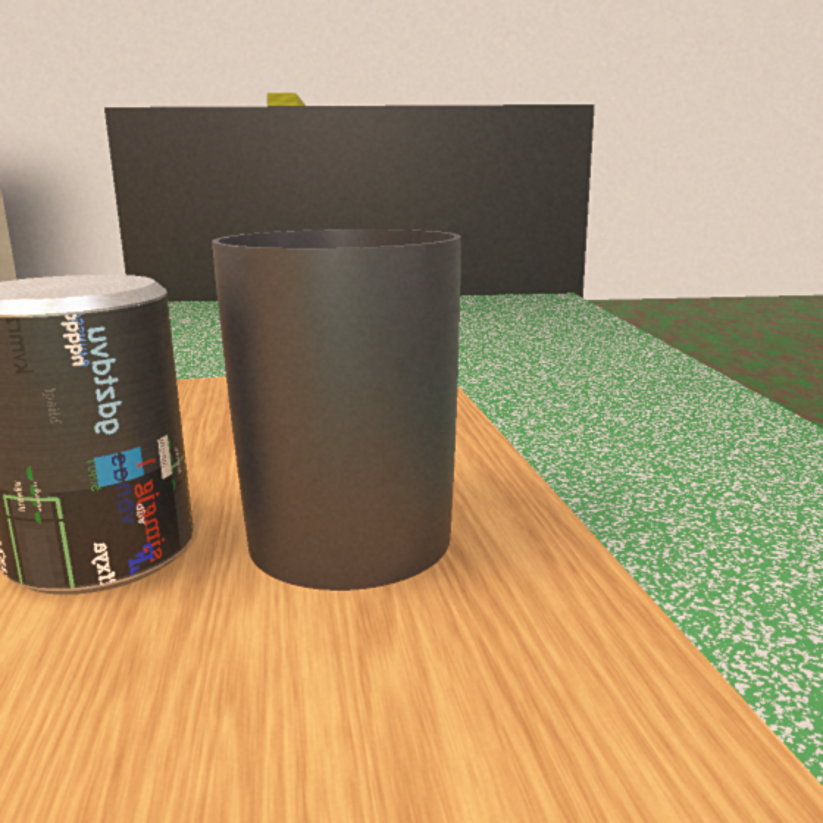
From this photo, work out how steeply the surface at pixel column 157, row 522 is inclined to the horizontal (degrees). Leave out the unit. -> 90
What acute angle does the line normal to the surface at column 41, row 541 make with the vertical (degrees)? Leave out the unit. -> 90
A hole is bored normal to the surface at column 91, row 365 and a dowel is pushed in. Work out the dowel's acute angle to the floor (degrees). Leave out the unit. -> 0
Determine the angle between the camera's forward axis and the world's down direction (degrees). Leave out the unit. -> 72
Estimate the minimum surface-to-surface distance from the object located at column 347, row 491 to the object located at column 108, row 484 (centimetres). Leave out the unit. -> 2.0
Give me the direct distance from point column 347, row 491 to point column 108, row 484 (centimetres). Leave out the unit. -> 8.6
